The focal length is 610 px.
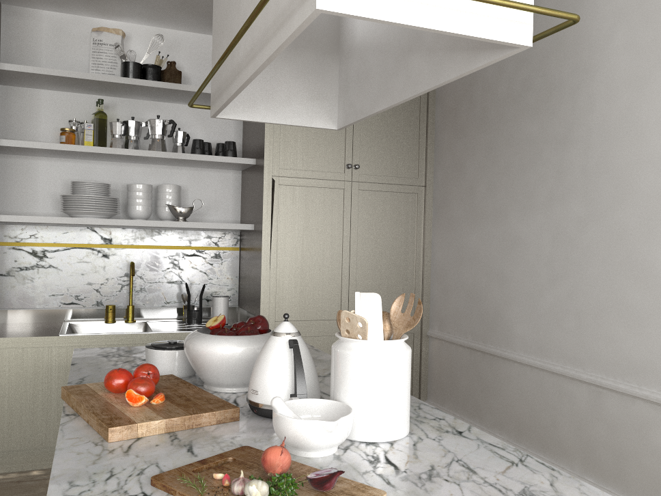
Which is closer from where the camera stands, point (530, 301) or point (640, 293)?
point (640, 293)

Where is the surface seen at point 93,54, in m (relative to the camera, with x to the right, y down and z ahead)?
(-1.31, -1.06, 3.34)

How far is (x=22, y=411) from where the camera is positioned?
287 cm

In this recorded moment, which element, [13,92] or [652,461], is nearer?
[652,461]

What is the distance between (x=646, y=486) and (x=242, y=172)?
266cm

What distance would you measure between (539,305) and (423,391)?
3.76ft

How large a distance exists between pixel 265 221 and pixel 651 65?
1.93 meters

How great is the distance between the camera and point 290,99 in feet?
6.00

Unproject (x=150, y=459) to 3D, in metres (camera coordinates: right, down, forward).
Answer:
(-0.33, 0.39, 1.11)

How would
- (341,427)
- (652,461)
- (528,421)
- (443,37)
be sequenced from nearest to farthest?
(341,427)
(443,37)
(652,461)
(528,421)

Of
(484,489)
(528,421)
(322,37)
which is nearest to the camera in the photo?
(484,489)

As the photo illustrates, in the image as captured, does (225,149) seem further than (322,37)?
Yes

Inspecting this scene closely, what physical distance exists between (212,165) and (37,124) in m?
0.97

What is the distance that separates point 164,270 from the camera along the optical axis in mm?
3592

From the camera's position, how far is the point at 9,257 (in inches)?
130

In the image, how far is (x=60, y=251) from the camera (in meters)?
3.39

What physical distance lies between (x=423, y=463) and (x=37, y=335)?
2397 mm

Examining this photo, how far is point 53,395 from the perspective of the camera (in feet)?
9.58

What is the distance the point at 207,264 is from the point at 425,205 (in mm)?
1368

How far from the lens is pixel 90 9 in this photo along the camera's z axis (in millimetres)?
3315

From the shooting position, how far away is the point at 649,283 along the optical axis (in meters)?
2.21

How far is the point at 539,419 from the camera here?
274cm

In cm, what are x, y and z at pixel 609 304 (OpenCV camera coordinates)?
(110, 22, 238)
